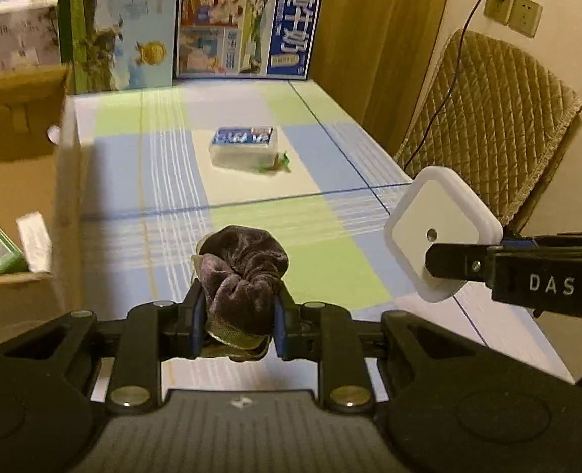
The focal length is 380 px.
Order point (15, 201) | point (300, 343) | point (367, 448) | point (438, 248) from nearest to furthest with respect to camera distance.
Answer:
point (367, 448) < point (300, 343) < point (438, 248) < point (15, 201)

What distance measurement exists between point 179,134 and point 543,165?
2.443 feet

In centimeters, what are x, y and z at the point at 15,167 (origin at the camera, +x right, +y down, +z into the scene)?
(-36.2, -8.4, 39.6)

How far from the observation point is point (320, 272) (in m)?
0.388

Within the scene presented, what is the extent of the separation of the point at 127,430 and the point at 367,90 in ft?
3.450

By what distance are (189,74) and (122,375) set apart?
2.298 feet

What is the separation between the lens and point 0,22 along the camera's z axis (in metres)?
0.391

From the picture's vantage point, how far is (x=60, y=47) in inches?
18.83

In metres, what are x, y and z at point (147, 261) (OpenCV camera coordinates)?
(-0.141, 0.026, 0.352)

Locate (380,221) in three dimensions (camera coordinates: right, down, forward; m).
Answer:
(0.112, -0.017, 0.466)

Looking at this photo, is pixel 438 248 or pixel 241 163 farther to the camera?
pixel 241 163

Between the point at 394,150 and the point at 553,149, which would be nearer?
the point at 553,149

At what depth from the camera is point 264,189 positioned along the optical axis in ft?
1.537

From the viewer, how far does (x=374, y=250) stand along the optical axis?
426 millimetres

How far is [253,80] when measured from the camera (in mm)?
708

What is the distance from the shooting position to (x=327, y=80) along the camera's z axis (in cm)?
89.5

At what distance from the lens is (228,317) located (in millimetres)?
128

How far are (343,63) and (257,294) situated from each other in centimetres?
88.9

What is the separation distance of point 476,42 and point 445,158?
323 millimetres

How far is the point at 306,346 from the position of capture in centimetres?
10.1

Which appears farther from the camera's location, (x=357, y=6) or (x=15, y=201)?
(x=357, y=6)

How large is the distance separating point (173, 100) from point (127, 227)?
319 mm

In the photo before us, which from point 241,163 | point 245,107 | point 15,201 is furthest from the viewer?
point 245,107
